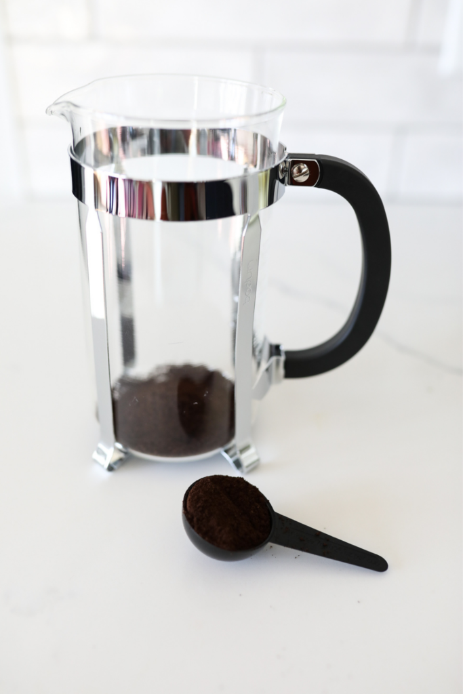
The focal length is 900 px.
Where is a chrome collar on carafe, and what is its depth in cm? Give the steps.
Pixel: (175, 194)
Opposite edges: (71, 173), (284, 175)
Span in pixels = √((284 - 71)² + (175 - 173)²) = 213 px
Actual span ≈ 9.6 cm
Depth = focal length × actual span / span in pixels = 900 × 9.6 / 213 = 40.6 cm
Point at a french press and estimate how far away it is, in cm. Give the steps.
Pixel: (194, 258)
Opposite edges: (186, 78), (205, 455)
Span in pixels = √((205 - 186)² + (455 - 78)²) = 377 px
Actual span ≈ 18.7 cm
Depth = focal length × actual span / span in pixels = 900 × 18.7 / 377 = 44.6 cm
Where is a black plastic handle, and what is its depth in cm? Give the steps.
Pixel: (370, 268)
Opposite edges: (339, 364), (362, 173)
Span in pixels = √((362 - 339)² + (364 - 173)²) = 192 px
Actual span ≈ 9.7 cm
Depth = focal length × actual span / span in pixels = 900 × 9.7 / 192 = 45.5 cm
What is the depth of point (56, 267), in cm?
67.7
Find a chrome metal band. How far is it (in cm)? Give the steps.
Pixel: (175, 196)
Opposite edges: (74, 192), (282, 196)
Span in pixels = √((282 - 74)² + (196 - 192)²) = 208 px
Actual span ≈ 9.1 cm
Depth = focal length × actual span / span in pixels = 900 × 9.1 / 208 = 39.4 cm
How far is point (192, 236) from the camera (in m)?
0.429
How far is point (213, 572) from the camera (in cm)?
42.1
